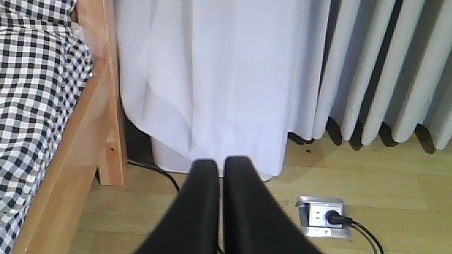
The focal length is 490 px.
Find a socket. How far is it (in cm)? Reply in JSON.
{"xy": [314, 208], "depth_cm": 125.6}
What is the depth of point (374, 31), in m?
1.245
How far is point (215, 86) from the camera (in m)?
1.151
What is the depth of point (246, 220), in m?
0.088
